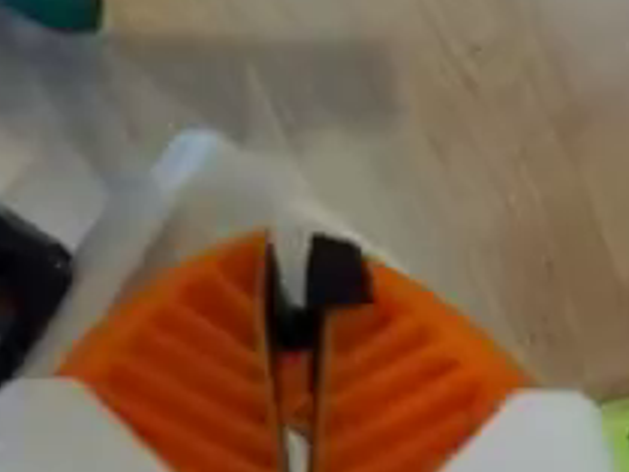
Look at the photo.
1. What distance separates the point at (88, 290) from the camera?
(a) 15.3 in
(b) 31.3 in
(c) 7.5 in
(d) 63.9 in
(c)
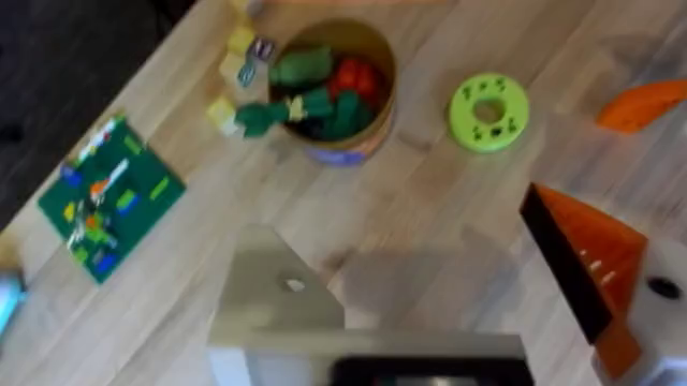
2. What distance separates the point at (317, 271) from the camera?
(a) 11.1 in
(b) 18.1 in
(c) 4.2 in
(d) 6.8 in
(b)
